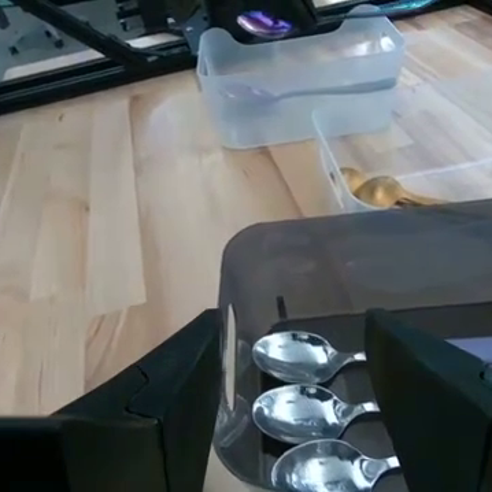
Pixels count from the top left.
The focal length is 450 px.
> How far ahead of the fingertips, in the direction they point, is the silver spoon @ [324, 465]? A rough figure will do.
The forward offset of the silver spoon @ [324, 465] from the gripper's fingertips along the gripper's pointing direction is 7 cm.
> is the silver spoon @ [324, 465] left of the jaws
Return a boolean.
False
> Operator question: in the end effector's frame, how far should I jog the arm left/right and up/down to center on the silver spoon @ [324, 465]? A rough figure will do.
The in-plane displacement from the gripper axis to the silver spoon @ [324, 465] amounts to 2 cm right and 12 cm down.
